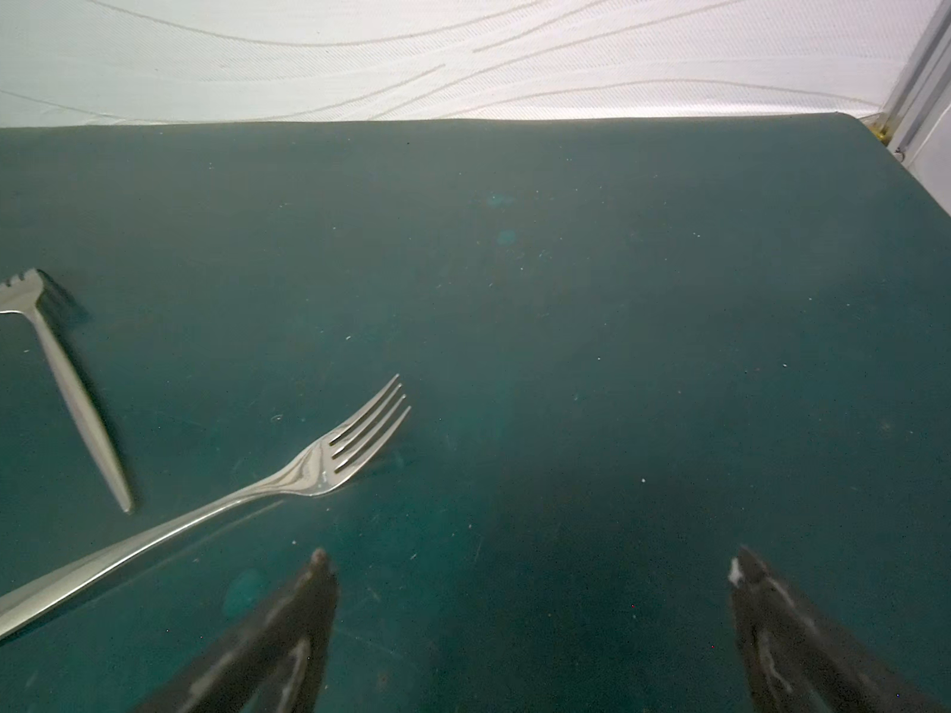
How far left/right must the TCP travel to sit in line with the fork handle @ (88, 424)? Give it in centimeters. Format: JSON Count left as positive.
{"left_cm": 21.9}
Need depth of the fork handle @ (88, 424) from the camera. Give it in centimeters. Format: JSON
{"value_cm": 20.0}
